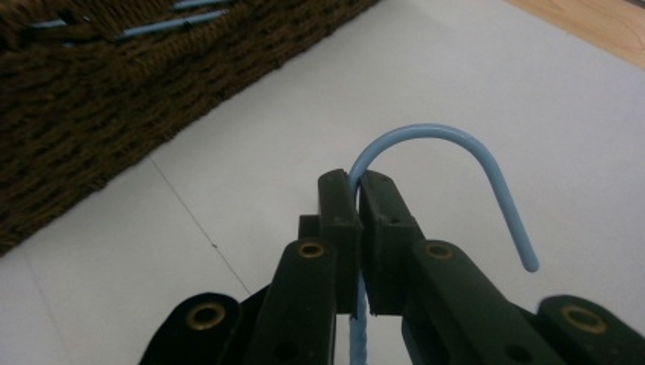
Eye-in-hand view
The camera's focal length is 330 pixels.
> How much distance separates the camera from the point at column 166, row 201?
21.1 cm
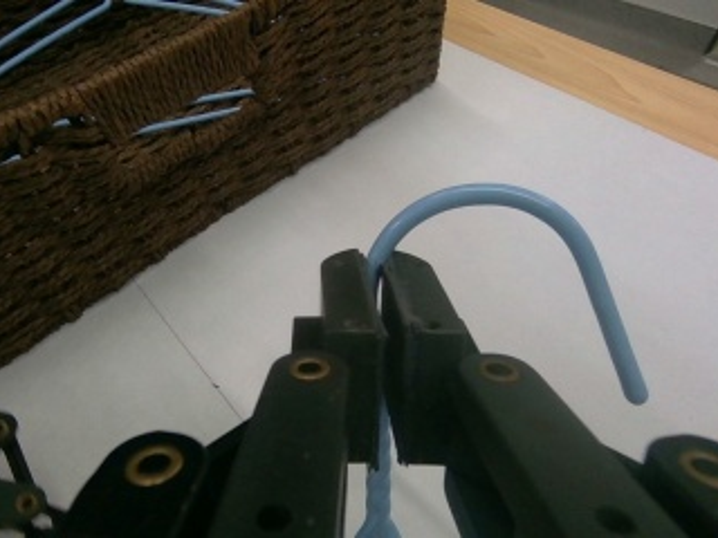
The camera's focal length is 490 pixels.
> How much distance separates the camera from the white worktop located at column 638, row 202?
28.3 cm
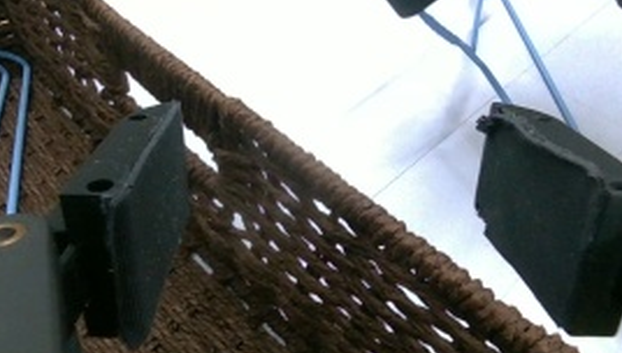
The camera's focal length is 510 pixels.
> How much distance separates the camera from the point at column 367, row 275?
16.7 cm
